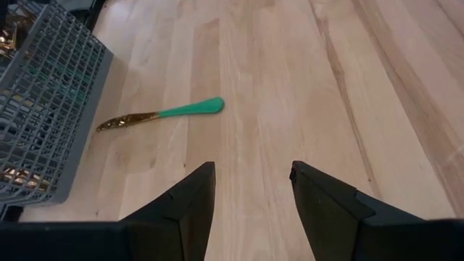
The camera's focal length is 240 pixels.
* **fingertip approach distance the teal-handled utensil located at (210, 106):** 0.201 metres.
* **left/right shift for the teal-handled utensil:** 0.041 metres left.
